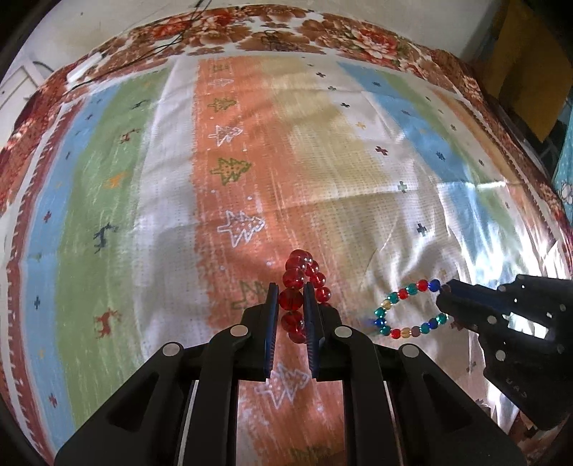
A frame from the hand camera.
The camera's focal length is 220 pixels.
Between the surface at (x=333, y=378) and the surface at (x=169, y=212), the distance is 19.1 cm.
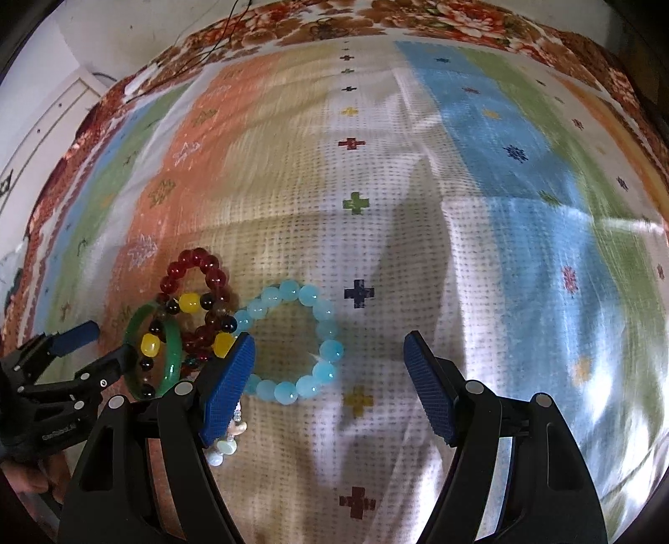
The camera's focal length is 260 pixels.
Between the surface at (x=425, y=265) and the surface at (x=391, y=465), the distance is 10.5 cm.
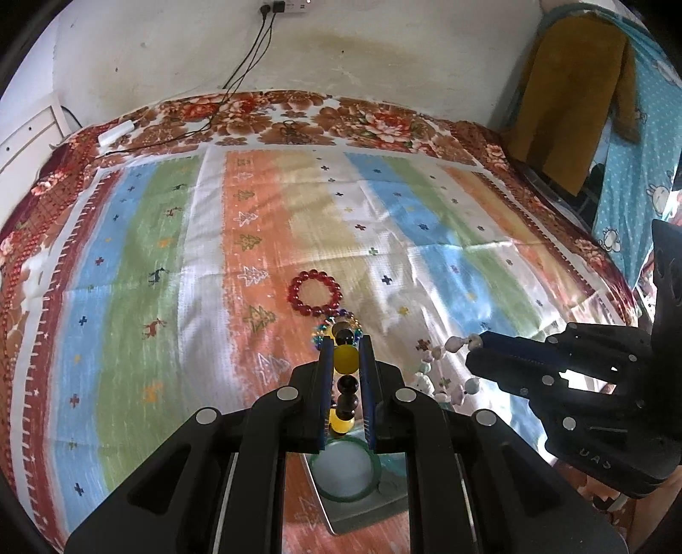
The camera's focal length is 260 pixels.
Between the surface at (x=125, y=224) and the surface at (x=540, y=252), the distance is 98.0 cm.
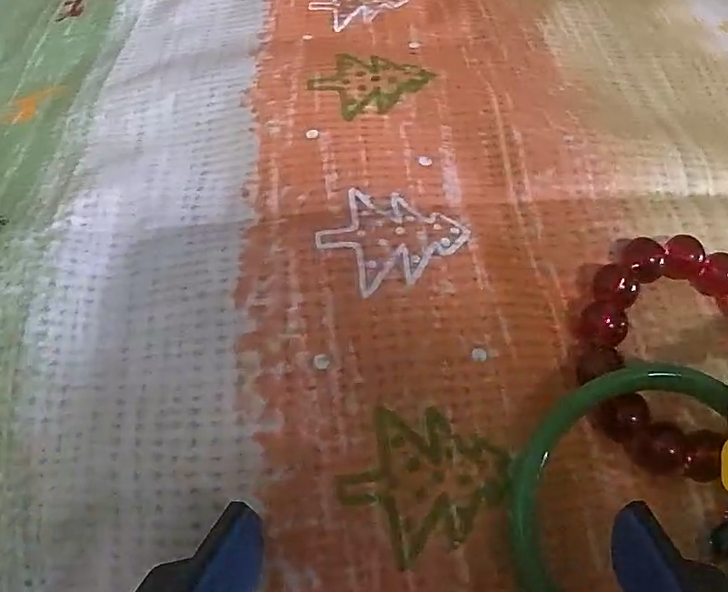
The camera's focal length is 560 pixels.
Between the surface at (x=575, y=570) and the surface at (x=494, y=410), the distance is 4.3 cm.
